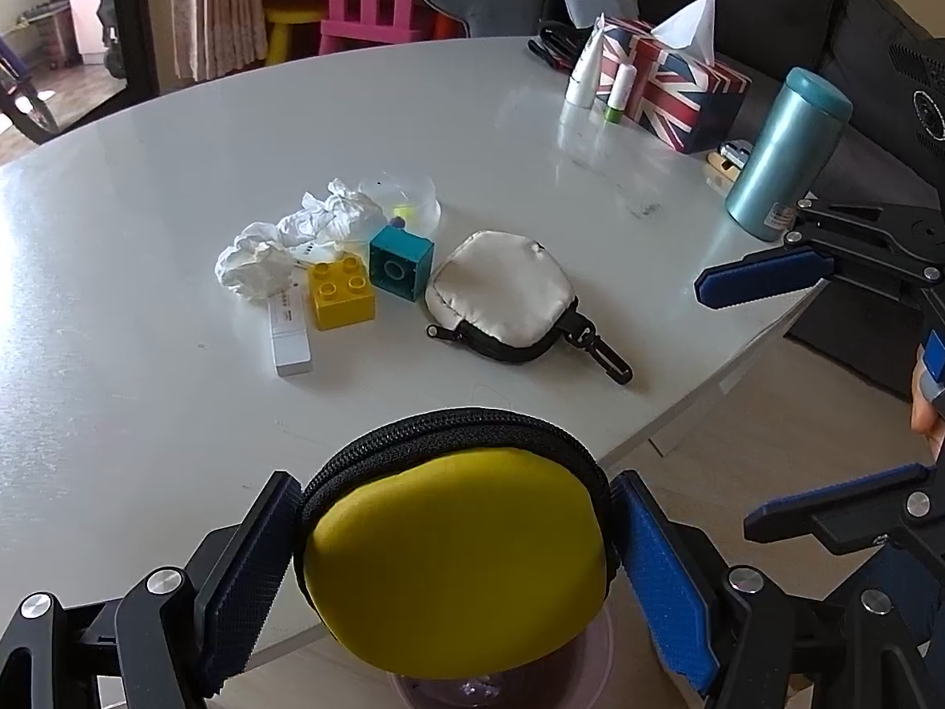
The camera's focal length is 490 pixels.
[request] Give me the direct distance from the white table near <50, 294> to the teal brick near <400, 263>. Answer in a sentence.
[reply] distance from the white table near <50, 294> to the teal brick near <400, 263> is roughly 24.6 centimeters
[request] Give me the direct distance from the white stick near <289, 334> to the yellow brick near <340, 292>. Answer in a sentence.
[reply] distance from the white stick near <289, 334> to the yellow brick near <340, 292> is roughly 3.5 centimeters
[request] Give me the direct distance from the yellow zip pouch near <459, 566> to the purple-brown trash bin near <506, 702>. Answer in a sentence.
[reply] distance from the yellow zip pouch near <459, 566> to the purple-brown trash bin near <506, 702> is roughly 55.1 centimeters
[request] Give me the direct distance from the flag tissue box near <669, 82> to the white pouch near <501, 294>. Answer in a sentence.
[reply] distance from the flag tissue box near <669, 82> to the white pouch near <501, 294> is roughly 35.1 centimeters
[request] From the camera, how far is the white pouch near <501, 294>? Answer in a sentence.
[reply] Looking through the camera, the white pouch near <501, 294> is about 26.7 centimeters away.
